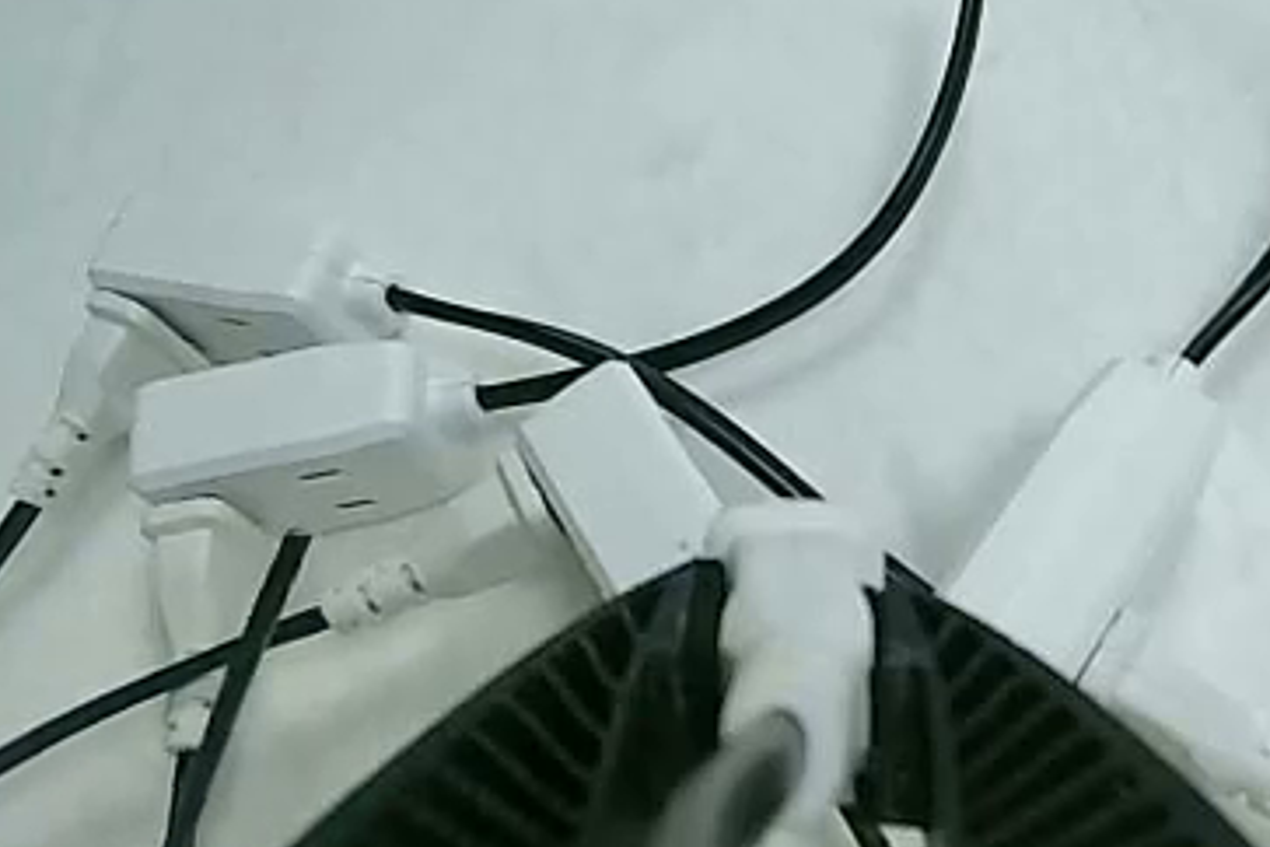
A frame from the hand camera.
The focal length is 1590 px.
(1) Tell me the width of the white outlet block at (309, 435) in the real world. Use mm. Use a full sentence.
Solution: Side to side, the width of the white outlet block at (309, 435) is about 30 mm.
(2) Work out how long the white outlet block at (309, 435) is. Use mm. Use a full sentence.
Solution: The longest side of the white outlet block at (309, 435) is approximately 53 mm.
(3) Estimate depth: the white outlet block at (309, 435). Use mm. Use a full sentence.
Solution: The picture puts the white outlet block at (309, 435) at a depth of 244 mm.
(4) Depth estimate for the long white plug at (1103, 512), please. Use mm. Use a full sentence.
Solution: The distance between the lens and the long white plug at (1103, 512) is 212 mm.
